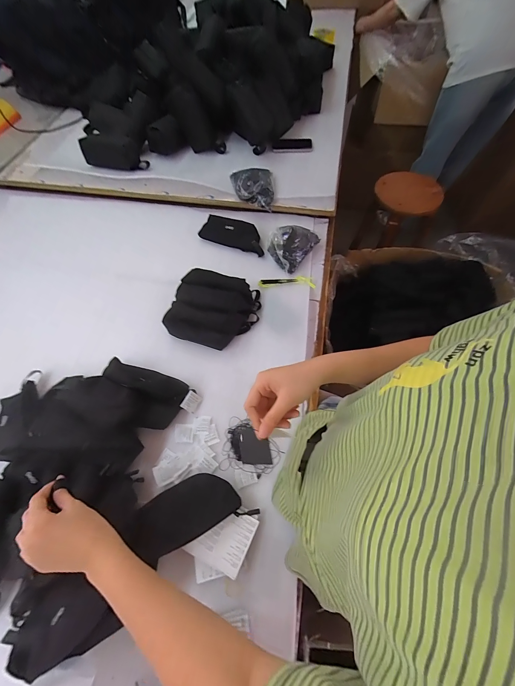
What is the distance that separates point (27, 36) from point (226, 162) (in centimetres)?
105.9

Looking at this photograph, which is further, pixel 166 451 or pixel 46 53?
pixel 46 53

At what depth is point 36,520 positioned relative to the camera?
35.1cm

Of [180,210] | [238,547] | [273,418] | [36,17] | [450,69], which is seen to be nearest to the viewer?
[273,418]

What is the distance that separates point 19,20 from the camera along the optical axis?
44.66 inches

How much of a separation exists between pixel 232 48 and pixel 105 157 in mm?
539

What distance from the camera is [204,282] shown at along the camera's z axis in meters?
0.713

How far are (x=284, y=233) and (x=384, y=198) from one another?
75.5 cm

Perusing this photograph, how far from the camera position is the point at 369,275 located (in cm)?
111.9

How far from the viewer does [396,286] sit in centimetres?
109.9

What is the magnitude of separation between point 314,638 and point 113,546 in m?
0.517

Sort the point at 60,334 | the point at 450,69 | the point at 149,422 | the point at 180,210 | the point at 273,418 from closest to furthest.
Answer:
the point at 273,418 < the point at 149,422 < the point at 60,334 < the point at 180,210 < the point at 450,69

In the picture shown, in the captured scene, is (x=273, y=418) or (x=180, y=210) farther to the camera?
(x=180, y=210)

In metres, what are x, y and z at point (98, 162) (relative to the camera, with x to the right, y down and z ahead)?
(-0.558, -0.631, 0.997)

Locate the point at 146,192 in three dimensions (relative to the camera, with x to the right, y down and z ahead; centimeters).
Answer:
(-38.2, -52.0, 98.3)

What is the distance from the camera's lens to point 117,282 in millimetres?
850

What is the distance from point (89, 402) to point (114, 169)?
2.773 ft

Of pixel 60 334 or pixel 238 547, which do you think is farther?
pixel 60 334

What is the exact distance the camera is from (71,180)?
3.304 ft

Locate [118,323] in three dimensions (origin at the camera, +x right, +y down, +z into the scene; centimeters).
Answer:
(-40.1, -5.7, 82.0)

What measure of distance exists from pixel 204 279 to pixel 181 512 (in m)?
0.510

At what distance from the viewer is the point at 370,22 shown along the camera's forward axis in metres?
1.499

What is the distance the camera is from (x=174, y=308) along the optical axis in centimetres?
70.6
